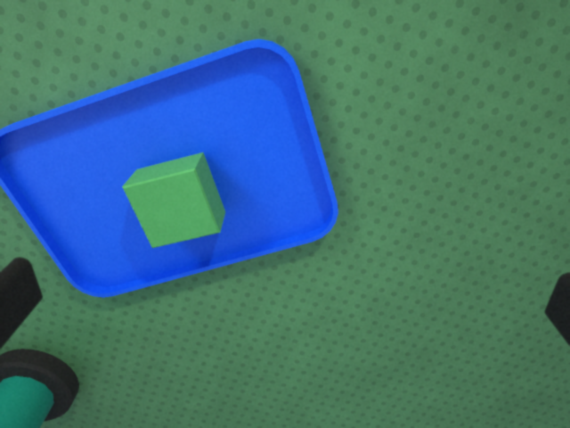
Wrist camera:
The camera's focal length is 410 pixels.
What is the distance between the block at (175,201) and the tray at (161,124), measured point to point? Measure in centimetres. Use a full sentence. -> Going straight from the block at (175,201) to the tray at (161,124) covers 6 centimeters.
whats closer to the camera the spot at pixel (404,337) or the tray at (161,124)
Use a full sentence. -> Between the spot at pixel (404,337) and the tray at (161,124), the one closer to the camera is the tray at (161,124).
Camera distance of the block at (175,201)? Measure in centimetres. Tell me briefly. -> The depth of the block at (175,201) is 29 centimeters.
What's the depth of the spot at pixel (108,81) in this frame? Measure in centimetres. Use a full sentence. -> The spot at pixel (108,81) appears at a camera distance of 29 centimeters.
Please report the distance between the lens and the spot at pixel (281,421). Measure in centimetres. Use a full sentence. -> The depth at the spot at pixel (281,421) is 47 centimeters.
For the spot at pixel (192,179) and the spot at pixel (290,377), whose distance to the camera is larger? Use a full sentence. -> In terms of distance to the camera, between the spot at pixel (192,179) and the spot at pixel (290,377) the larger belongs to the spot at pixel (290,377).
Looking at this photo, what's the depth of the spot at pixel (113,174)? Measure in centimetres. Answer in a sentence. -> The distance between the camera and the spot at pixel (113,174) comes out to 32 centimeters.
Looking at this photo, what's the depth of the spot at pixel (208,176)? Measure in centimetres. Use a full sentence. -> The estimated depth of the spot at pixel (208,176) from the camera is 31 centimeters.
